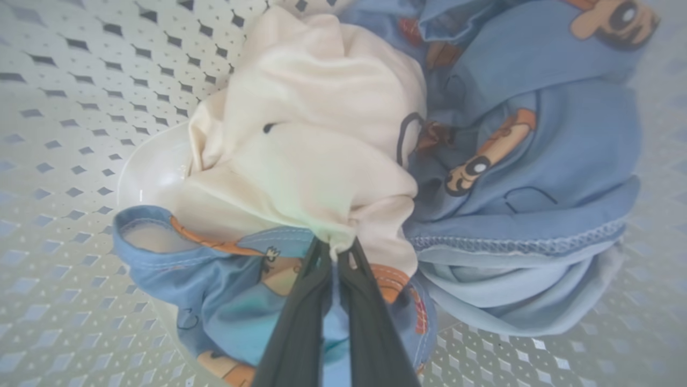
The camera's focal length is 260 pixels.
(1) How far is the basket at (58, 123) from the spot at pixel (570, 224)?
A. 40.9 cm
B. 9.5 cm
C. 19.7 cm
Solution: C. 19.7 cm
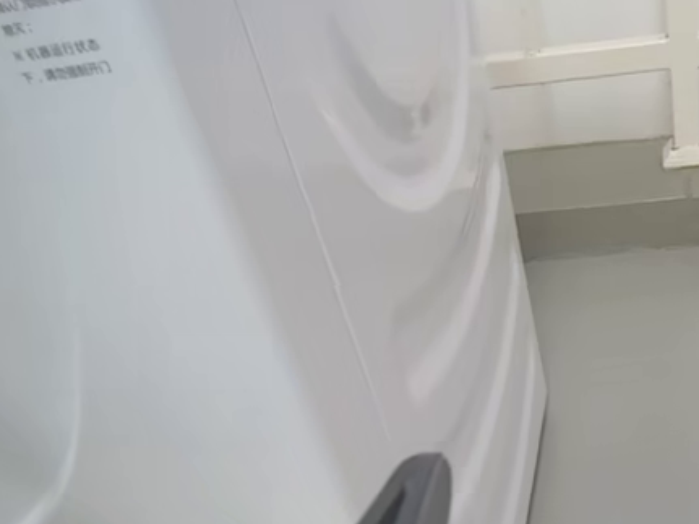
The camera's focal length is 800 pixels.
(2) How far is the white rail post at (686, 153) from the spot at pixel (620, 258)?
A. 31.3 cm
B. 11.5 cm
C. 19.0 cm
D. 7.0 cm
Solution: C. 19.0 cm
